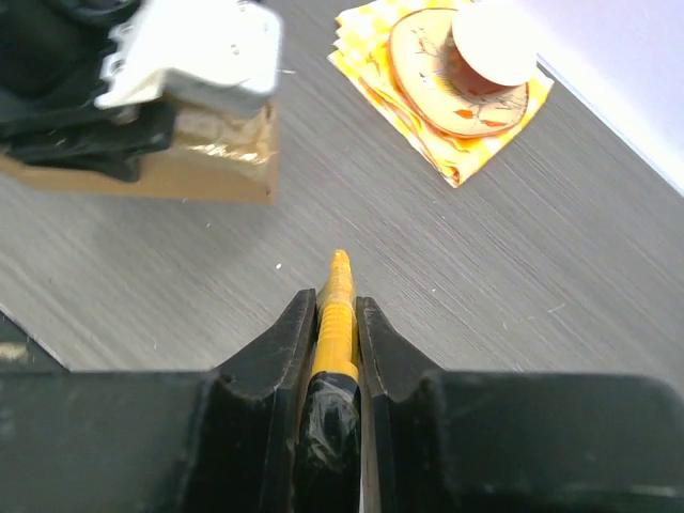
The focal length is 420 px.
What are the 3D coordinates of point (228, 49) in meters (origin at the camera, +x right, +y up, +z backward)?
(-0.044, 0.078, -0.157)

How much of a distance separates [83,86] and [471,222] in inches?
16.64

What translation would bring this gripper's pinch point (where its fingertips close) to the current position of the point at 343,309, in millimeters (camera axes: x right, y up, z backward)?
(3, 3, 30)

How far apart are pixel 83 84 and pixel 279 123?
304mm

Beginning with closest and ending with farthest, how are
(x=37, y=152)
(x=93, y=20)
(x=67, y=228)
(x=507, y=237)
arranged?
(x=93, y=20), (x=37, y=152), (x=67, y=228), (x=507, y=237)

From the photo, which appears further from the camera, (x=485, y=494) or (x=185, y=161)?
(x=185, y=161)

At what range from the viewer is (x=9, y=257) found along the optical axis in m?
0.358

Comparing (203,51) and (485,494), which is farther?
(203,51)

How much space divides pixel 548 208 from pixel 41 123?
0.542 metres

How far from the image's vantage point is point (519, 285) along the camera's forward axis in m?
0.498

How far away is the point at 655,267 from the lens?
1.870ft

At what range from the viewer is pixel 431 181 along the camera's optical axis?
1.659 feet

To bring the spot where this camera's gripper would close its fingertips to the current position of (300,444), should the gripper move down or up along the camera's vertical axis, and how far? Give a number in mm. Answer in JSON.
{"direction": "down", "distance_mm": 19}

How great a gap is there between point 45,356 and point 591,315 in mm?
582

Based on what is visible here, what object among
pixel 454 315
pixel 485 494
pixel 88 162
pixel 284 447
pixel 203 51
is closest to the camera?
pixel 485 494

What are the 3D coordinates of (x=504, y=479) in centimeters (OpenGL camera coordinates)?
(1.1, -1.6, -2.9)

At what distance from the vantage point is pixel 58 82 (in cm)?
17.9

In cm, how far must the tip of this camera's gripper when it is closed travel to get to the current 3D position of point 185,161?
14.0

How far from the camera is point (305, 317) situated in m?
0.117

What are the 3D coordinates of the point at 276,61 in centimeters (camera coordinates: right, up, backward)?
(-2.8, 8.0, -17.1)

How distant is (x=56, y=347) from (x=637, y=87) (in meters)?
0.777

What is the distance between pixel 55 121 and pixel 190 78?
8.1 centimetres

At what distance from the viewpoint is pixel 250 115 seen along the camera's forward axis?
0.606 feet

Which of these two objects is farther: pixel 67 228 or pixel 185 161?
pixel 67 228

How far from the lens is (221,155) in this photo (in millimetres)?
230

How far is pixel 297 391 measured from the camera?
0.249 ft

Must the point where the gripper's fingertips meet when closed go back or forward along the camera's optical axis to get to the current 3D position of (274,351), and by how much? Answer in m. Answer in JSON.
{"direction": "back", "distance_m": 0.057}
